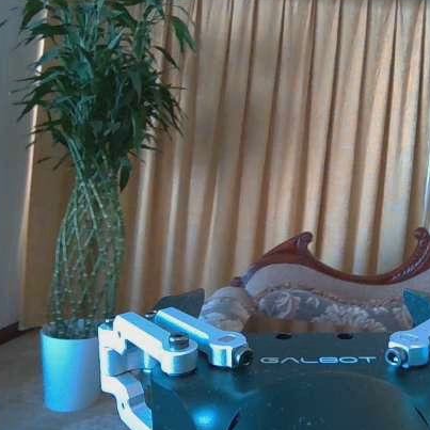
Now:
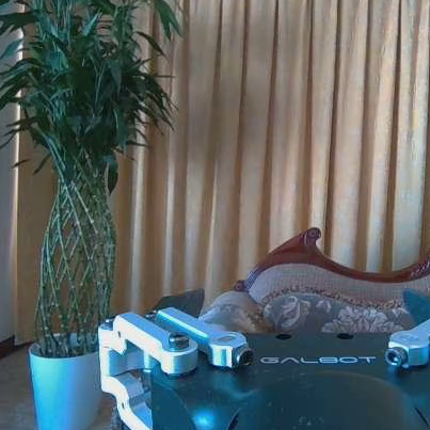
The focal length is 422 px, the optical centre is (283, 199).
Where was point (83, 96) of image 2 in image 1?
[104, 102]
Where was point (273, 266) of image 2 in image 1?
[268, 265]
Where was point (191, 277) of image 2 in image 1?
[190, 273]
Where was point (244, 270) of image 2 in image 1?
[240, 268]
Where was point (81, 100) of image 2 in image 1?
[102, 106]
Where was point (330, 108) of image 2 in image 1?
[326, 123]
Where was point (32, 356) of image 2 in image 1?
[43, 337]
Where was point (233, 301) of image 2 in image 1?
[231, 294]
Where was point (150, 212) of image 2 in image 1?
[155, 211]
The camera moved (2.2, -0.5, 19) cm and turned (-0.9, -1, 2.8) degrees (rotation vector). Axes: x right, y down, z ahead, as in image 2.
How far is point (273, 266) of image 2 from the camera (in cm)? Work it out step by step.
Match in image 1: (268, 265)
Lens distortion: small
Corrected for the turn = (268, 265) rotated by (0.9, 1, -2.8) degrees = (278, 259)
Disparity in y = 259 - 266 = -7 px, too small to triangulate
Depth: about 186.7 cm
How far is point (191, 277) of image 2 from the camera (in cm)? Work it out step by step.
Match in image 1: (190, 273)
Lens distortion: small
Corrected for the turn = (190, 273) rotated by (0.9, 1, -2.8) degrees = (201, 270)
Disparity in x = 201 - 191 = 10 px
Pixels from centre = 201 - 283 = -82 px
Depth = (focal length * move right - pixels from centre * move ahead) / disparity = (422 * 2.2 - (-82) * 19) / 10 = (928.4 - (-1558)) / 10 = 2486.4 / 10 = 248.6 cm
